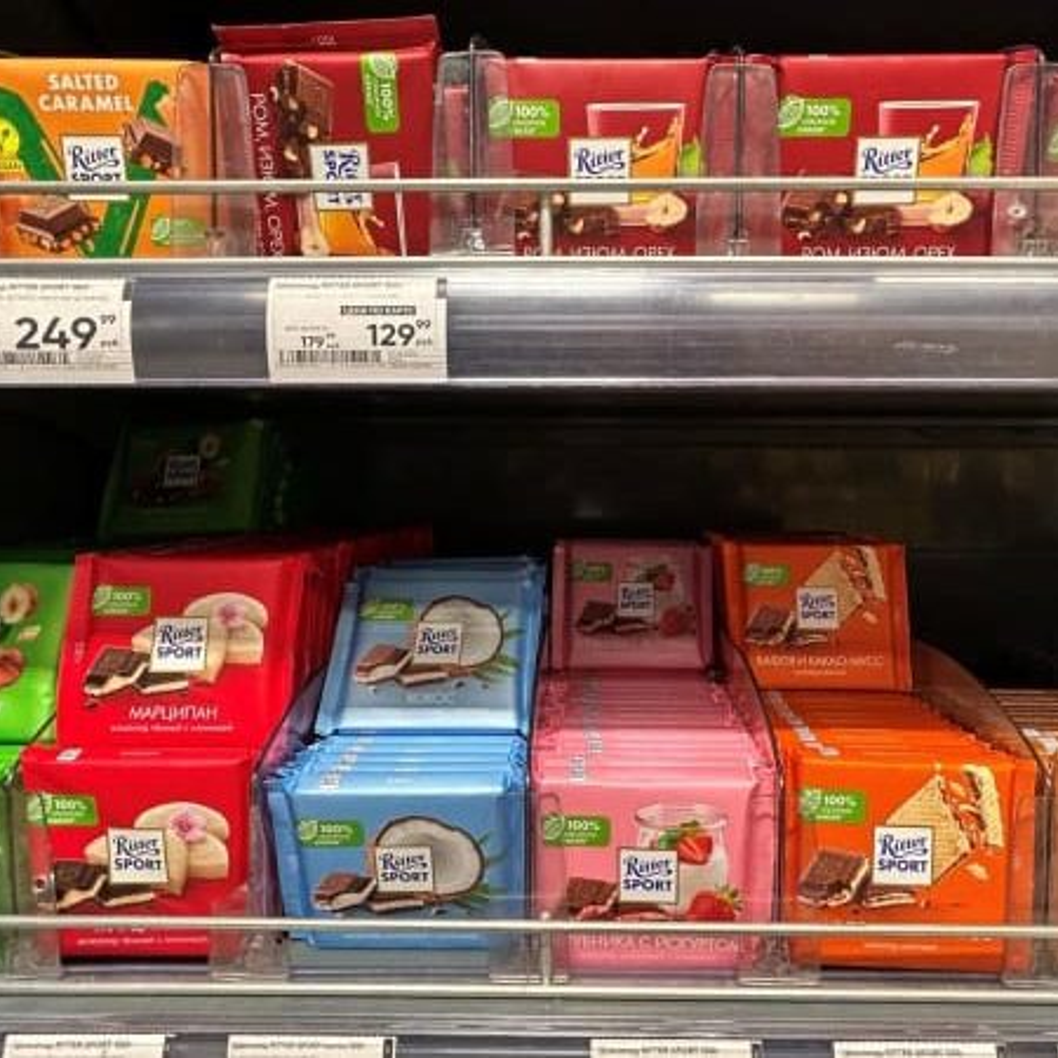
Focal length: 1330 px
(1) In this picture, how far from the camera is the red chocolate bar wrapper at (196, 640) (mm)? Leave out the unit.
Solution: 512
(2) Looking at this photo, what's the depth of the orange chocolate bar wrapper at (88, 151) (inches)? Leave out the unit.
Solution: 18.6
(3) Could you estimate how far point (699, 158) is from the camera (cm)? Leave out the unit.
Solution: 47.9
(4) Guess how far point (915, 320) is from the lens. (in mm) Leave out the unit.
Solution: 424
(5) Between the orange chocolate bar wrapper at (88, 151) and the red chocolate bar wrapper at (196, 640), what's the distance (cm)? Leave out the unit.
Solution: 18.3
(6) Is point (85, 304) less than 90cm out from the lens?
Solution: Yes.
